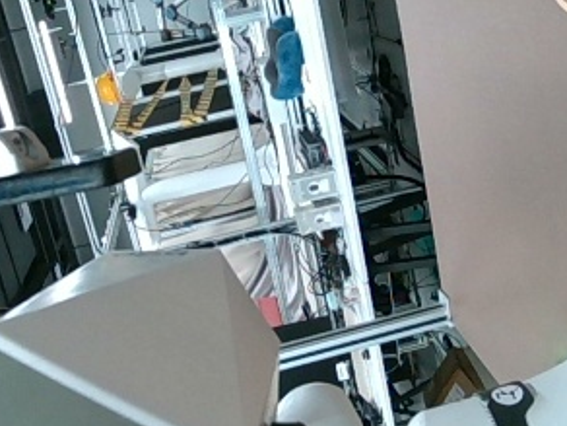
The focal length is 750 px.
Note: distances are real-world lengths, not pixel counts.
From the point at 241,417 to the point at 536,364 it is 1.106 metres.
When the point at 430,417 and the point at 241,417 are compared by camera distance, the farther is the point at 430,417.
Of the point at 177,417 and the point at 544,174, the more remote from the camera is the point at 544,174.
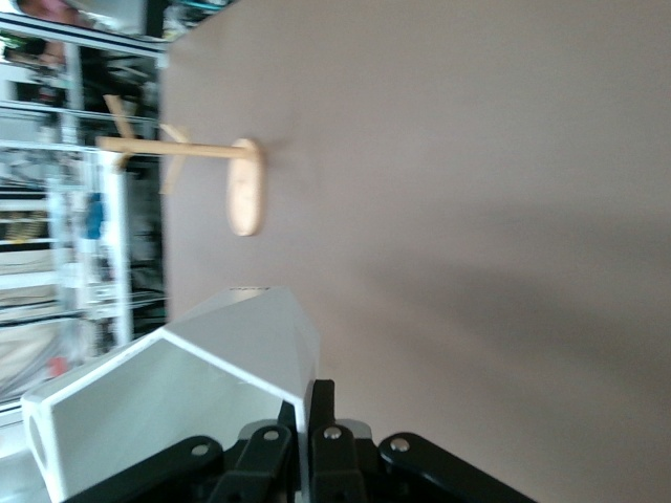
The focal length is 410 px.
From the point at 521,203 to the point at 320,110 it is 0.395 metres.
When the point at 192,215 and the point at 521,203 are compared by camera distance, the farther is the point at 192,215.
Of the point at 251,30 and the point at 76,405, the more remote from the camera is the point at 251,30.
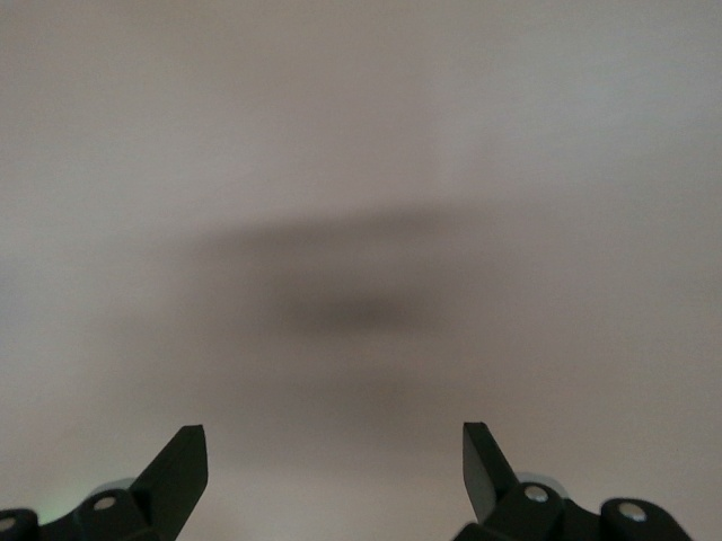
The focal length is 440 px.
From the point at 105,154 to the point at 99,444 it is 0.378 metres.
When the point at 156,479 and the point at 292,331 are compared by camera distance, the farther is the point at 292,331.
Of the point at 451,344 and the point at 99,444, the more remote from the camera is the point at 99,444.
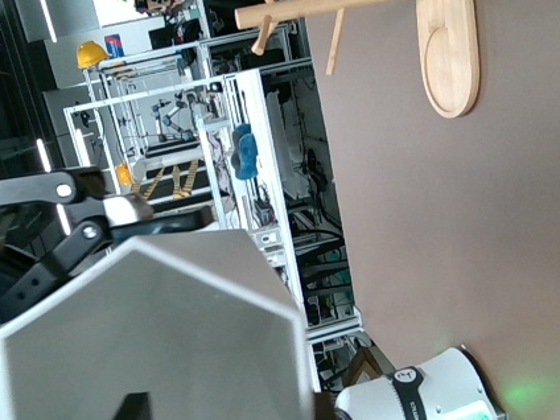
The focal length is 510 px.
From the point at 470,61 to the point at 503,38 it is 0.060 metres.
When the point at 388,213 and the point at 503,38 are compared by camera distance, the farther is the point at 388,213.
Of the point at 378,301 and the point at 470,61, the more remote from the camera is the point at 378,301.
